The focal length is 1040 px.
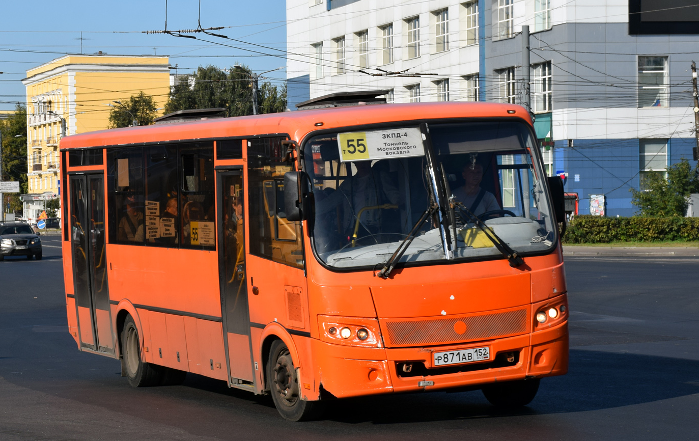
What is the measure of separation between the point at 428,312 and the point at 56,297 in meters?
18.5

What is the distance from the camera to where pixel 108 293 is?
38.6 feet

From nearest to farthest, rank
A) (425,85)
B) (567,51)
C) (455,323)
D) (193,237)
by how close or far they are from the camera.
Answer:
(455,323) → (193,237) → (567,51) → (425,85)

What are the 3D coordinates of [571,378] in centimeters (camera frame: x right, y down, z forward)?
(224, 159, 1050)

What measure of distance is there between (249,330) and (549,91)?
42047 millimetres

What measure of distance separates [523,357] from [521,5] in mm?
44060

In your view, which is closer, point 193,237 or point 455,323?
point 455,323

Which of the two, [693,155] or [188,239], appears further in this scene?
[693,155]

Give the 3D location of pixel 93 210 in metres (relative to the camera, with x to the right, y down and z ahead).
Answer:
(-2.95, -0.11, 12.07)

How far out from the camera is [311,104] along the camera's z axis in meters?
10.0

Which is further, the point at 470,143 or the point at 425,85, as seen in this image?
the point at 425,85

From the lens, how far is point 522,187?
8.49m

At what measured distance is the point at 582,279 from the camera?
24.2 m

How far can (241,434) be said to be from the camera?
8070 millimetres

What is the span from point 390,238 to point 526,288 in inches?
44.2

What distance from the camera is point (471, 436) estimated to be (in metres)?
7.72

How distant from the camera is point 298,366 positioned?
813 centimetres

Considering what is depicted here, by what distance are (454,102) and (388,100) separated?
51.6 metres

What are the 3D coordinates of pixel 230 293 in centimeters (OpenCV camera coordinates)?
(-105, 64, 922)

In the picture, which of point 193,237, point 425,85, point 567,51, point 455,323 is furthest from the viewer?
point 425,85

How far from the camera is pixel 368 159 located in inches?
318

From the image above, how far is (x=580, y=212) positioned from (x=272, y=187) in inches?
1623

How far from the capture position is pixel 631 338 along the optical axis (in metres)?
14.5
